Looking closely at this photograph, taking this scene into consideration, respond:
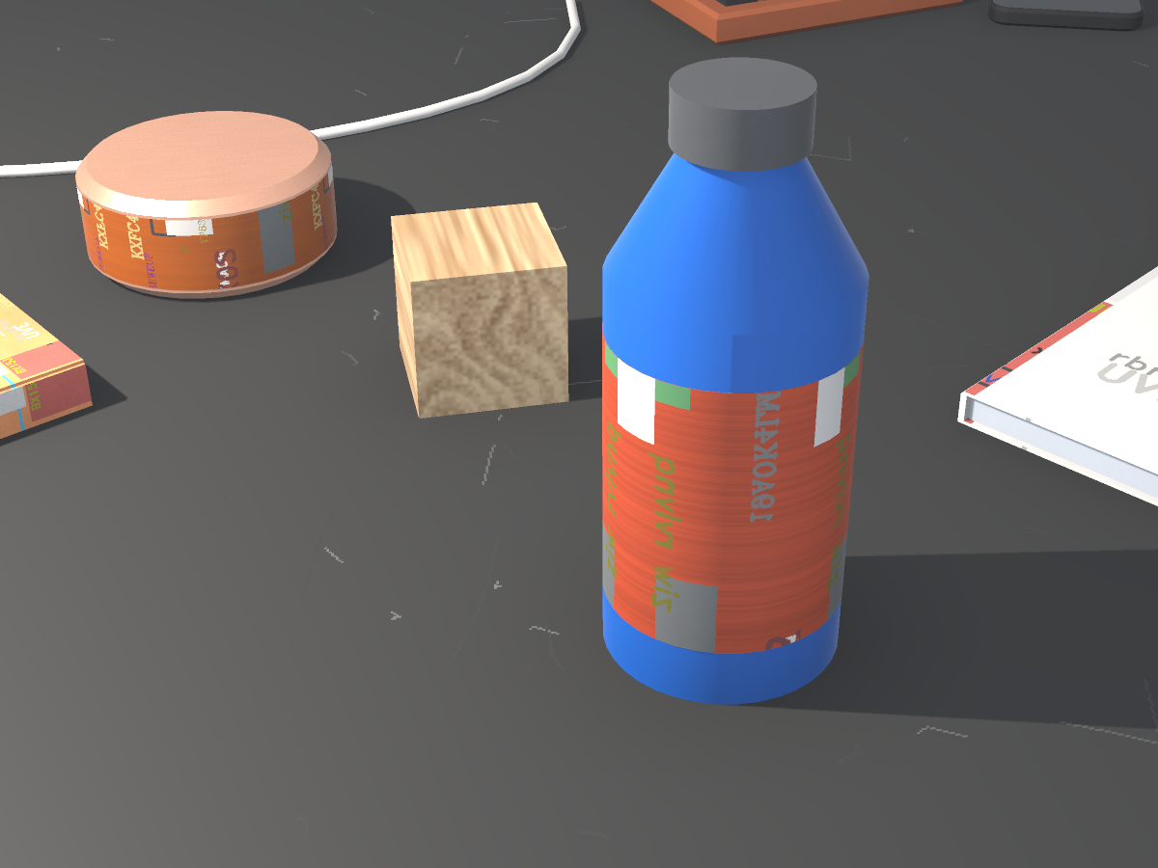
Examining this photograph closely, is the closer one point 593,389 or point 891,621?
point 891,621

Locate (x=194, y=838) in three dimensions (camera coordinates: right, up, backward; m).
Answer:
(-0.081, -0.085, -0.380)

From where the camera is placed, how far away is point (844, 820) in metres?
0.384

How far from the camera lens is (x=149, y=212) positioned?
57.4cm

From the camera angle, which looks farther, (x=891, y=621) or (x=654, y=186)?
(x=891, y=621)

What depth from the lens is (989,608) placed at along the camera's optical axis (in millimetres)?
447

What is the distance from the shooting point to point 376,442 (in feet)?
1.690

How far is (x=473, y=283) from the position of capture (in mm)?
507

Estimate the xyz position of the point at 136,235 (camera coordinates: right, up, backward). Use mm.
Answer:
(-142, 64, -579)

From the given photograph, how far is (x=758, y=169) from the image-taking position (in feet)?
1.185

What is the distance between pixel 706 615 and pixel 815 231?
3.58 inches

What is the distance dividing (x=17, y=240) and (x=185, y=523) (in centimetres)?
19.8

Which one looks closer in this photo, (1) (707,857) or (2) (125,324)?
(1) (707,857)

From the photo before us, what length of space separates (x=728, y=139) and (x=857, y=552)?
147mm

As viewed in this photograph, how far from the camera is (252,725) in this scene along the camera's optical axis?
411mm

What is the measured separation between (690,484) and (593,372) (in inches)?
6.52

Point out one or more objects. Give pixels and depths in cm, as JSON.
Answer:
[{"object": "can", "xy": [207, 203], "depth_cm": 57.4}, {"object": "bottle", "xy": [730, 397], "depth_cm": 37.3}]

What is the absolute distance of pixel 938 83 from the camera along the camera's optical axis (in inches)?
29.70
